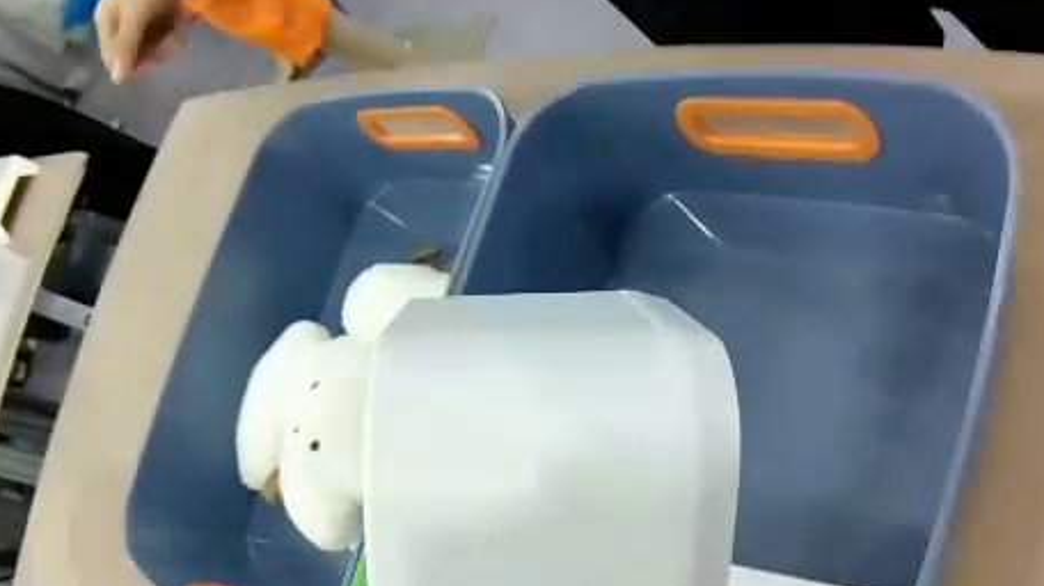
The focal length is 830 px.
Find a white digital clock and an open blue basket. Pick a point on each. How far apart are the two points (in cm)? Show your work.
White digital clock: at (552, 571), depth ≈ 9.2 cm
Open blue basket: at (960, 250), depth ≈ 28.9 cm
Difference in the image plane ≈ 18.3 cm
Depth difference = 28.9 − 9.2 = 19.7 cm
Total distance = √(difference in the image plane² + depth difference²) = √(18.3² + 19.7²) = 26.9 cm
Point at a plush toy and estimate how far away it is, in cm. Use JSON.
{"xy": [301, 436], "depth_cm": 35.1}
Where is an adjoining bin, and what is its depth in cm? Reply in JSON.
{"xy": [230, 408], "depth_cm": 48.0}
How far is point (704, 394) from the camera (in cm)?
9.2
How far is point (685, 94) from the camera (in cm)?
30.1
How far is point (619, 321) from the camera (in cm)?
10.1
